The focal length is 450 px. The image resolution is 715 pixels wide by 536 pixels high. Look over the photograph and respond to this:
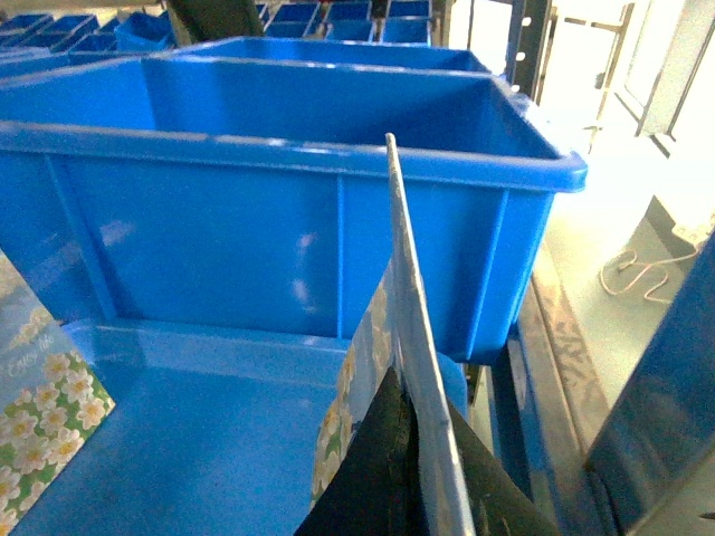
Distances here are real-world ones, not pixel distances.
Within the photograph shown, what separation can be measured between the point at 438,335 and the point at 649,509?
169 mm

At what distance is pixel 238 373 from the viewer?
0.35 metres

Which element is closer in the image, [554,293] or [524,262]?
[524,262]

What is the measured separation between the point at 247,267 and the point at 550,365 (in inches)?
8.93

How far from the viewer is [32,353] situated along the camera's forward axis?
0.26m

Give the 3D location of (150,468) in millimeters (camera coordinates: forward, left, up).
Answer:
(283, 137, -121)

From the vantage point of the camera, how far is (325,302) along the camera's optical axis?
12.66 inches

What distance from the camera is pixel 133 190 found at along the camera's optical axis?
291 mm

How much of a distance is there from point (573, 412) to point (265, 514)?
0.20 metres

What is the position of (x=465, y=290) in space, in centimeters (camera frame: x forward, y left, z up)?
(30.5, -6.7, -0.9)

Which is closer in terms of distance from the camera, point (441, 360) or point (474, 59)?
point (441, 360)

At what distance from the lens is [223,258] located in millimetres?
312

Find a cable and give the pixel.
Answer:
(637, 269)

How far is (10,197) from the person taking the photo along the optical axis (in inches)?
12.03

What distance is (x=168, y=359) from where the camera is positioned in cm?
35.2

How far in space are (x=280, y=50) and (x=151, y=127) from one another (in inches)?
14.21

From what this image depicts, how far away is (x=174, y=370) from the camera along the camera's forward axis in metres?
0.35
